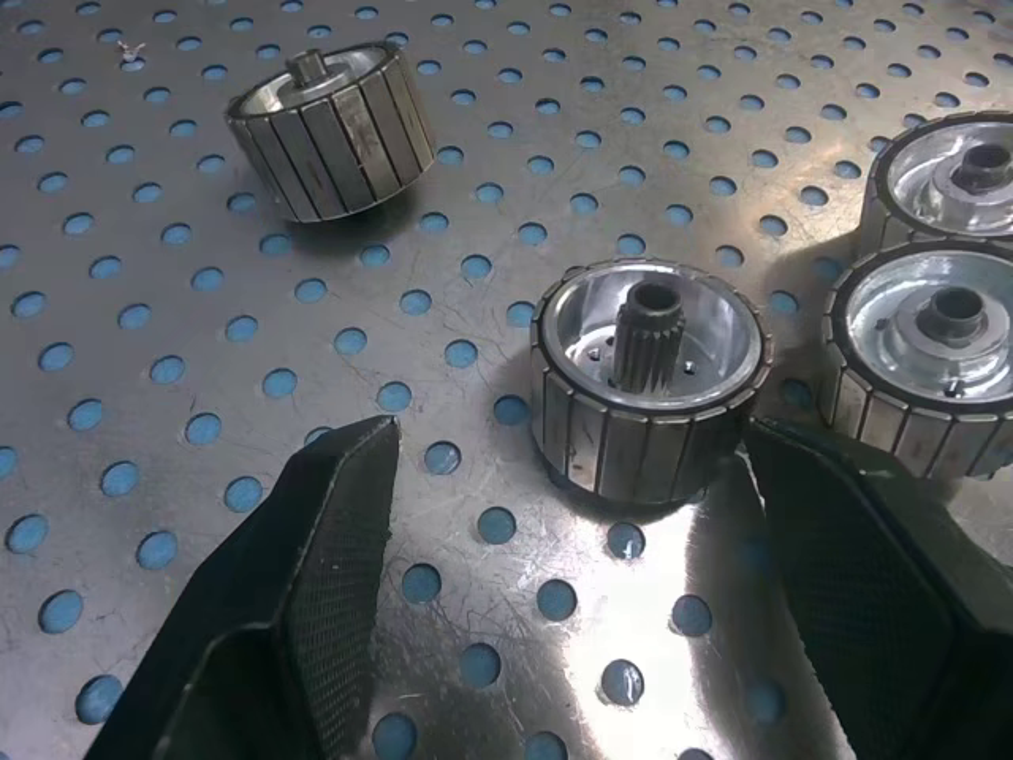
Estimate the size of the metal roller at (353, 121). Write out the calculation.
True size ≈ 3.4 cm
Edge pixels: (257, 170), (415, 90)
Size in the image = √((415 − 257)² + (170 − 90)²) = 177 px
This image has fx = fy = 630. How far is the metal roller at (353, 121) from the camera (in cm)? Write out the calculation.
Distance from the camera = focal length × true size ÷ size in the image = 630 × 3.4 ÷ 177 = 12.1 cm
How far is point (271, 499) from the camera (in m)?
0.07
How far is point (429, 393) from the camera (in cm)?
11.4
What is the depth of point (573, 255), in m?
0.13
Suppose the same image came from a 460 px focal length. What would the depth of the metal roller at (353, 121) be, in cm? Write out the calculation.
Distance from the camera = focal length × true size ÷ size in the image = 460 × 3.4 ÷ 177 = 8.8 cm
